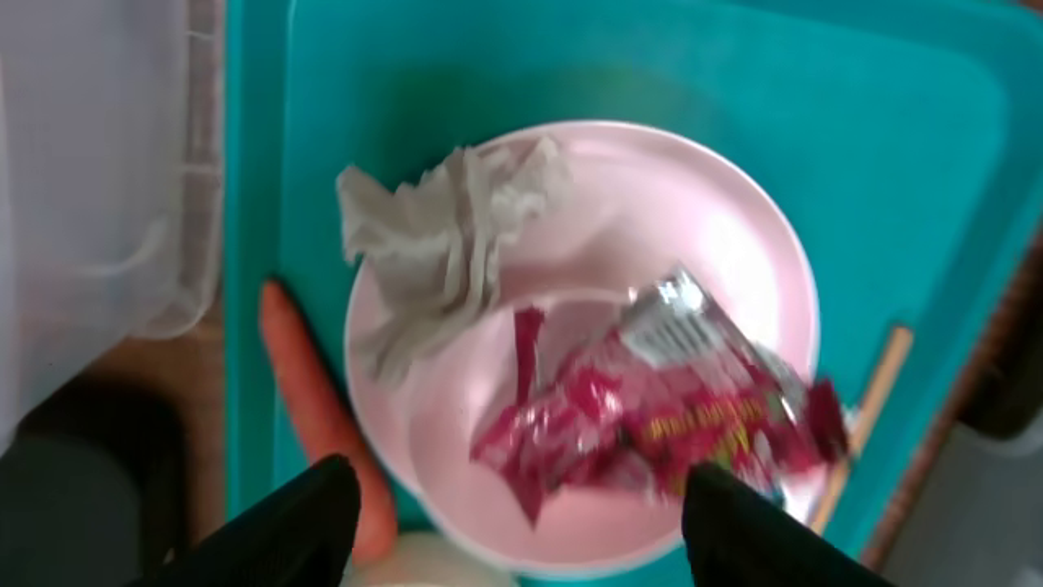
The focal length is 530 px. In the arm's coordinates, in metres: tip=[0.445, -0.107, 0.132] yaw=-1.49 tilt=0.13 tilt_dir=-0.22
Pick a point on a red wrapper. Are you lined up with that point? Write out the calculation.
Red wrapper: at (664, 398)
Spot straight below the gripper: (508, 285)
Gap right in the image ≈ 0.054 m
Gap up in the image ≈ -0.030 m
Image right, in the arm's axes = (cos(yaw), sin(yaw)) = (cos(-1.49), sin(-1.49)) = (0.081, -0.997)
Image up, in the arm's axes = (-sin(yaw), cos(yaw)) = (0.997, 0.081)
Move = gap right · image right + gap up · image up = 0.054 · (0.081, -0.997) + (-0.030) · (0.997, 0.081) = (-0.026, -0.056) m
New position = tip + move = (0.445, -0.107) + (-0.026, -0.056) = (0.419, -0.163) m
Distance to move = √((-0.026)² + (-0.056)²) = 0.062 m
Lined up (within 0.02 m)? 0.062 ≥ 0.02, so no
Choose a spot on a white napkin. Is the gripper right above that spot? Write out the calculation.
White napkin: at (429, 230)
Spot straight below the gripper: (508, 285)
Gap right in the image ≈ -0.024 m
Gap up in the image ≈ 0.031 m
Image right, in the arm's axes = (cos(yaw), sin(yaw)) = (cos(-1.49), sin(-1.49)) = (0.081, -0.997)
Image up, in the arm's axes = (-sin(yaw), cos(yaw)) = (0.997, 0.081)
Move = gap right · image right + gap up · image up = -0.024 · (0.081, -0.997) + 0.031 · (0.997, 0.081) = (0.029, 0.026) m
New position = tip + move = (0.445, -0.107) + (0.029, 0.026) = (0.474, -0.081) m
Distance to move = √(0.029² + 0.026²) = 0.039 m
Lined up (within 0.02 m)? 0.039 ≥ 0.02, so no
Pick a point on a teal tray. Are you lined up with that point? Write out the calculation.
Teal tray: at (867, 100)
Spot straight below the gripper: (508, 285)
Gap right in the image ≈ 0.135 m
Gap up in the image ≈ 0.069 m
Image right, in the arm's axes = (cos(yaw), sin(yaw)) = (cos(-1.49), sin(-1.49)) = (0.081, -0.997)
Image up, in the arm's axes = (-sin(yaw), cos(yaw)) = (0.997, 0.081)
Move = gap right · image right + gap up · image up = 0.135 · (0.081, -0.997) + 0.069 · (0.997, 0.081) = (0.080, -0.129) m
New position = tip + move = (0.445, -0.107) + (0.080, -0.129) = (0.525, -0.236) m
Distance to move = √(0.080² + (-0.129)²) = 0.152 m
Lined up (within 0.02 m)? 0.152 ≥ 0.02, so no
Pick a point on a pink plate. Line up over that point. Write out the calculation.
Pink plate: at (668, 209)
Spot straight below the gripper: (508, 285)
Gap right in the image ≈ 0.058 m
Gap up in the image ≈ 0.030 m
Image right, in the arm's axes = (cos(yaw), sin(yaw)) = (cos(-1.49), sin(-1.49)) = (0.081, -0.997)
Image up, in the arm's axes = (-sin(yaw), cos(yaw)) = (0.997, 0.081)
Move = gap right · image right + gap up · image up = 0.058 · (0.081, -0.997) + 0.030 · (0.997, 0.081) = (0.035, -0.055) m
New position = tip + move = (0.445, -0.107) + (0.035, -0.055) = (0.480, -0.162) m
Distance to move = √(0.035² + (-0.055)²) = 0.065 m
Lined up to begin with (within 0.02 m)? 0.065 ≥ 0.02, so no
